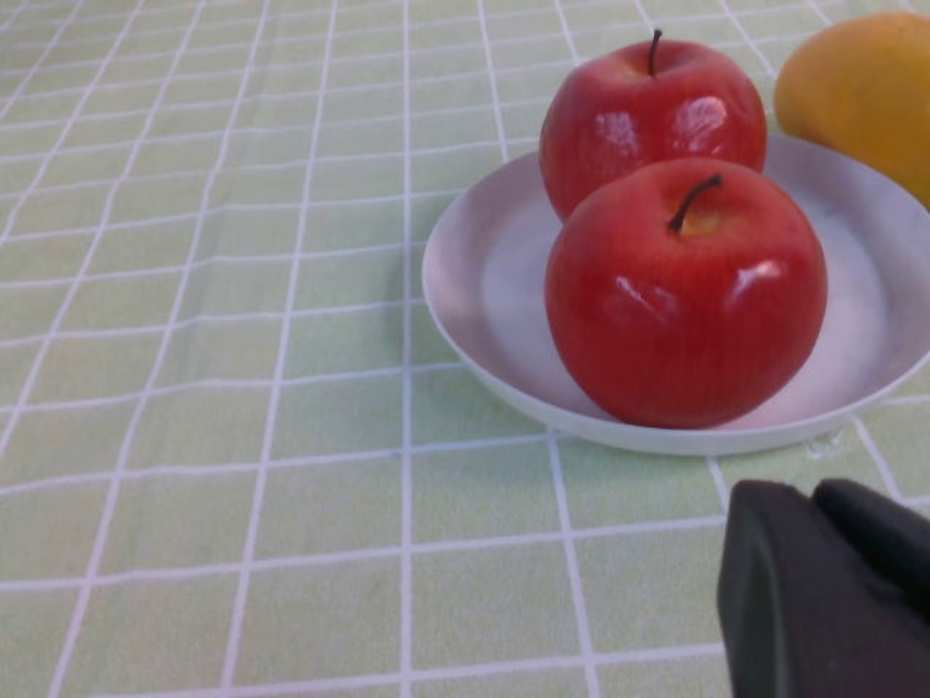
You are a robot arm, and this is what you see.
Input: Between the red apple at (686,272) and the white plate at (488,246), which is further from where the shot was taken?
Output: I think the white plate.
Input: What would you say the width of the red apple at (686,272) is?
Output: It's about 7.8 cm across.
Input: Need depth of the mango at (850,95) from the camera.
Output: About 34.2 cm.
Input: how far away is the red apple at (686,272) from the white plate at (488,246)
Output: The distance is about 13.6 cm.
